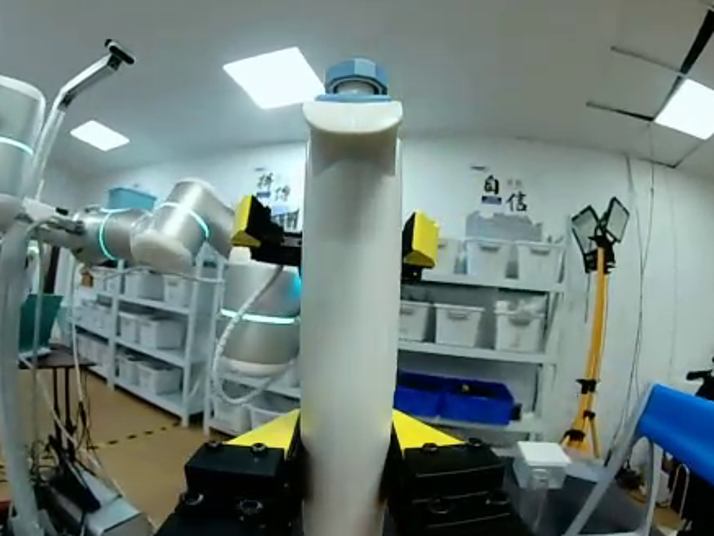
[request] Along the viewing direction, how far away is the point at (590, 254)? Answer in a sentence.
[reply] The camera sees the point at (590, 254) at a depth of 1.88 metres.
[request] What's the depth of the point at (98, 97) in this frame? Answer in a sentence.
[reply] Looking through the camera, the point at (98, 97) is about 2.22 metres away.
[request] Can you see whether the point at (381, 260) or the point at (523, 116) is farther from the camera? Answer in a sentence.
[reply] Between the point at (381, 260) and the point at (523, 116), the greater distance from the camera belongs to the point at (523, 116).
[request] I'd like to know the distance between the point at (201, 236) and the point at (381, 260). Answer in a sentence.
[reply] Measured in 3D, the distance from the point at (201, 236) to the point at (381, 260) is 0.64 metres.
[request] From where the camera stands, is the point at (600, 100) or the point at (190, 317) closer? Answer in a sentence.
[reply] Of the point at (600, 100) and the point at (190, 317), the shallower in depth is the point at (600, 100).
